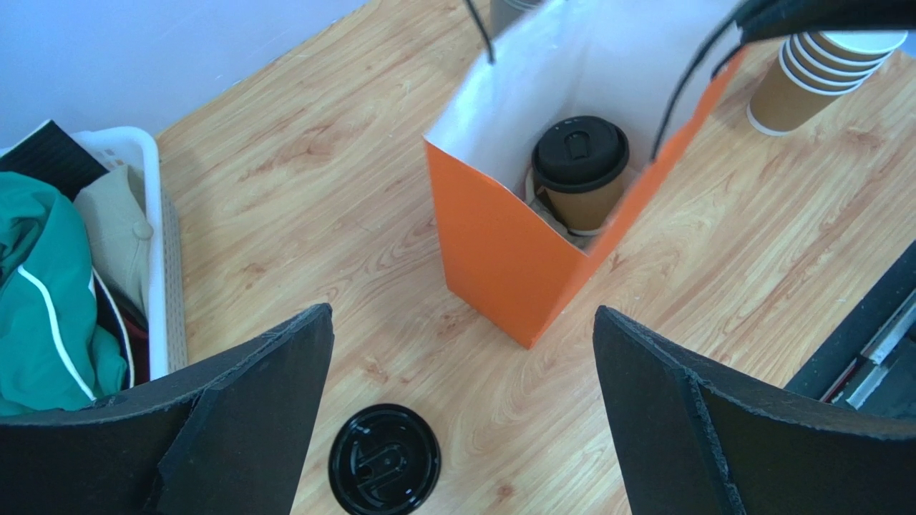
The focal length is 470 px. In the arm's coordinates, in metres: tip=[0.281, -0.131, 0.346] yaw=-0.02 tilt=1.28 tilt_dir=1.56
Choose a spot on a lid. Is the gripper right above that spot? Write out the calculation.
Lid: at (383, 467)
Spot straight below the gripper: (477, 414)
Offset right in the picture ≈ -0.078 m
Offset up in the picture ≈ -0.049 m
Picture right, in the arm's axes = (cos(yaw), sin(yaw)) = (cos(-0.02), sin(-0.02)) = (1.000, -0.020)
Picture up, in the arm's axes = (-sin(yaw), cos(yaw)) = (0.020, 1.000)
Move = offset right × picture right + offset up × picture up = -0.078 × (1.000, -0.020) + (-0.049) × (0.020, 1.000) = (-0.079, -0.047) m
Target = tip + move = (0.281, -0.131) + (-0.079, -0.047) = (0.202, -0.178) m
Distance to move = √((-0.079)² + (-0.047)²) = 0.092 m
Lined up (within 0.02 m)? 0.092 ≥ 0.02, so no
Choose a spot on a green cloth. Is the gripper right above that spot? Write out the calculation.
Green cloth: at (46, 254)
Spot straight below the gripper: (477, 414)
Offset right in the picture ≈ -0.321 m
Offset up in the picture ≈ 0.097 m
Picture right, in the arm's axes = (cos(yaw), sin(yaw)) = (cos(-0.02), sin(-0.02)) = (1.000, -0.020)
Picture up, in the arm's axes = (-sin(yaw), cos(yaw)) = (0.020, 1.000)
Move = offset right × picture right + offset up × picture up = -0.321 × (1.000, -0.020) + 0.097 × (0.020, 1.000) = (-0.319, 0.103) m
Target = tip + move = (0.281, -0.131) + (-0.319, 0.103) = (-0.038, -0.028) m
Distance to move = √((-0.319)² + 0.103²) = 0.335 m
Lined up (within 0.02 m)? 0.335 ≥ 0.02, so no
